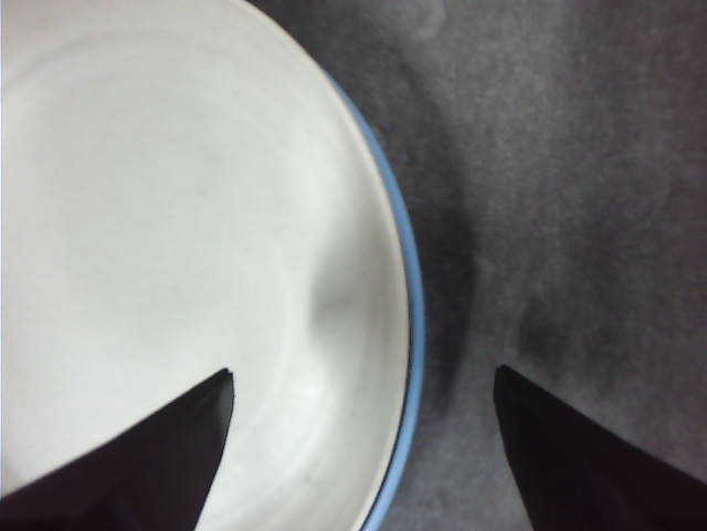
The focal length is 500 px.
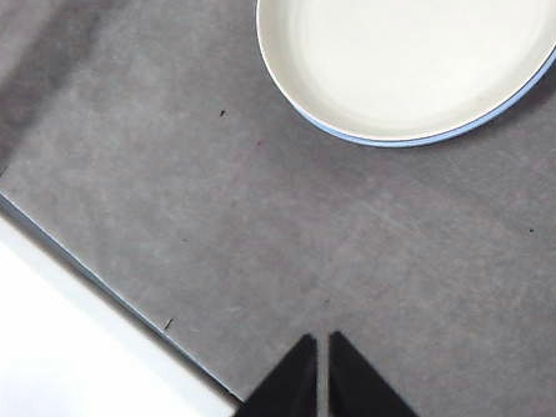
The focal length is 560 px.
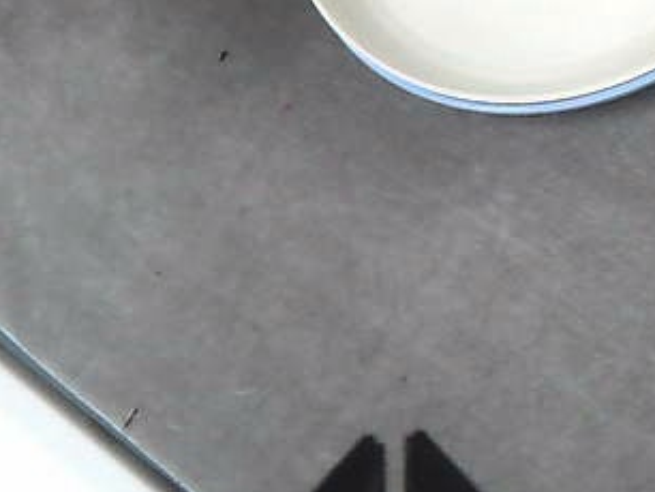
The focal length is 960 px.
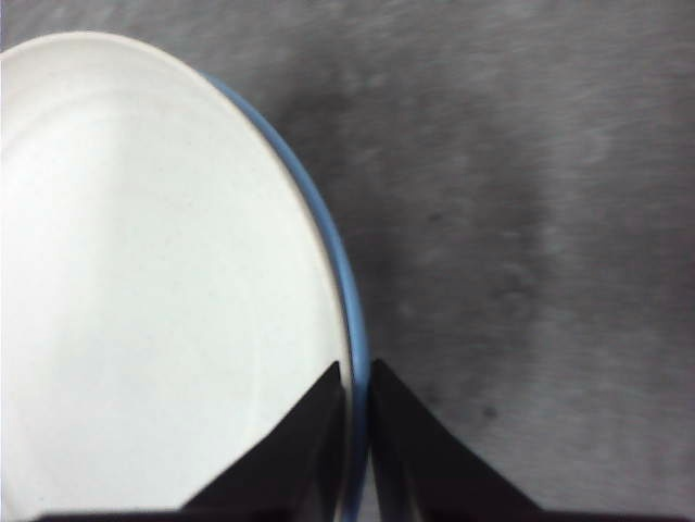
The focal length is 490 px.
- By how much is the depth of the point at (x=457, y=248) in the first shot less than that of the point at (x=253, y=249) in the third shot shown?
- 24.4 cm
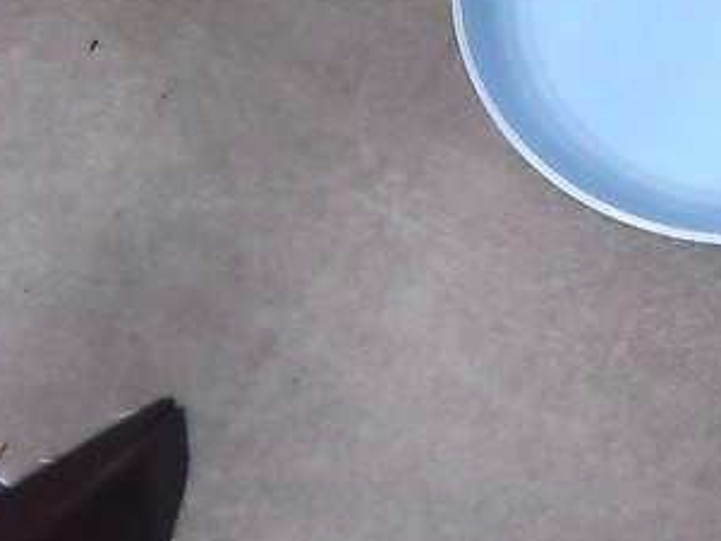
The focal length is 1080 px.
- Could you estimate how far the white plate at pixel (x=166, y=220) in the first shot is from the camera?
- Around 17.8 cm
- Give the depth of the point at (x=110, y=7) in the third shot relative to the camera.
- Around 45.5 cm
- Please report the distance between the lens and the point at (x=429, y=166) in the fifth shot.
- Around 37.2 cm
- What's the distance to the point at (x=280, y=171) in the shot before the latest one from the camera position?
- Around 12.4 cm
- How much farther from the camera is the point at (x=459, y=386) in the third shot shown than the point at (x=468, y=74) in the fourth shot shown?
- 10.9 cm
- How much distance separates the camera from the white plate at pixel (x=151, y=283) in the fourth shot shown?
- Around 17.0 cm
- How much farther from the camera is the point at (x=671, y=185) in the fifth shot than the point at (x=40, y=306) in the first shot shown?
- 14.0 cm
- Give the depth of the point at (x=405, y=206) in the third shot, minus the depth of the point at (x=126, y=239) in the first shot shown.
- 18.6 cm
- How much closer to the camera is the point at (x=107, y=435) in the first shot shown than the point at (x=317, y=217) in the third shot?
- 20.0 cm
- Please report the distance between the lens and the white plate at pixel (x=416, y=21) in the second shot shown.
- Around 37.5 cm
